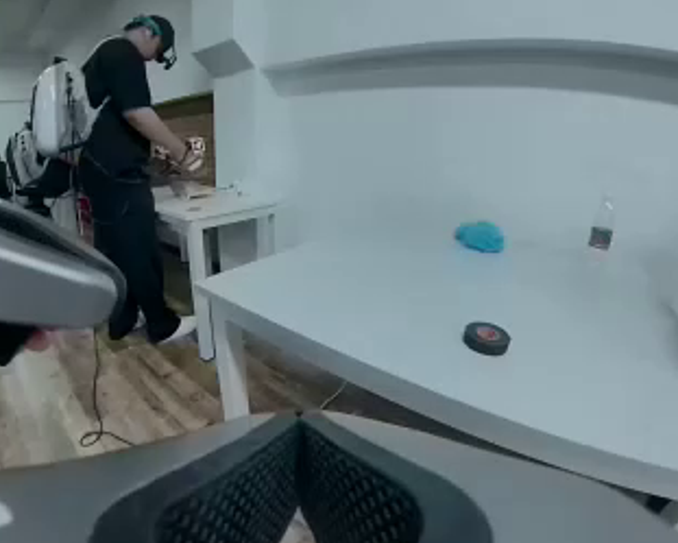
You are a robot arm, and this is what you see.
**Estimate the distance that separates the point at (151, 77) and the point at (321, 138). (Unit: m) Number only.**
1.84

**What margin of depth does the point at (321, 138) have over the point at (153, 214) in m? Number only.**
0.26

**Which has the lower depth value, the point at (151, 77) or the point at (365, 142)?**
point at (365, 142)

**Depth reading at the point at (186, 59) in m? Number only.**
1.98

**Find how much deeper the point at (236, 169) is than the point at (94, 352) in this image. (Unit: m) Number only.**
0.36

